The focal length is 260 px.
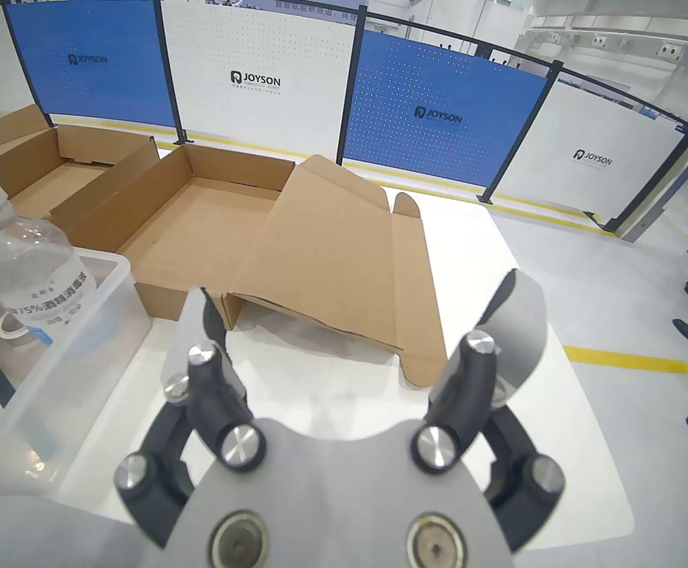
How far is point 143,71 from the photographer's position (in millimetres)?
1956

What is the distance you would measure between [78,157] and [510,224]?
2.637 metres

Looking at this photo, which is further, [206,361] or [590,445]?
[590,445]

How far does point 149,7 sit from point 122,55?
1.555 ft

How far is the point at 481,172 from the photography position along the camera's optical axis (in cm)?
234.8

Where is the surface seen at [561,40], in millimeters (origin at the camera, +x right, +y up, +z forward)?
(2081, 2221, 2183)

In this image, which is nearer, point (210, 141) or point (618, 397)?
point (618, 397)

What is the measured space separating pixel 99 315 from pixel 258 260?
149 mm

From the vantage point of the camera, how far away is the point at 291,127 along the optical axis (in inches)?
88.13

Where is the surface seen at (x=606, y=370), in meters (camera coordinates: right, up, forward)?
(1.431, -0.528, 1.301)

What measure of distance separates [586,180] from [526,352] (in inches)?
126.90

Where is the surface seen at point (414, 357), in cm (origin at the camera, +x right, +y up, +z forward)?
(8.6, -10.2, 30.9)

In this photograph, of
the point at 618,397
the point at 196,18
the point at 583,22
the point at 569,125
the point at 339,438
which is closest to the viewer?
the point at 339,438

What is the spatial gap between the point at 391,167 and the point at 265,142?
3.922ft

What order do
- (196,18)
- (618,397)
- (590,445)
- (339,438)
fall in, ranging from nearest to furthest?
(339,438) → (590,445) → (618,397) → (196,18)

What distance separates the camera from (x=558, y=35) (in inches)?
85.38

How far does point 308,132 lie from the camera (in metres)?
2.250

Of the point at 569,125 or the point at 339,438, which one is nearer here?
the point at 339,438

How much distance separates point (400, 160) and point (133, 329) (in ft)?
8.136

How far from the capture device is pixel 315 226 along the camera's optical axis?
1.234 ft

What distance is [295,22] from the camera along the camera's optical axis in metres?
1.718

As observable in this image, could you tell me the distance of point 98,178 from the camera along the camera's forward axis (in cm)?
35.6

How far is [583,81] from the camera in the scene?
5.844 feet
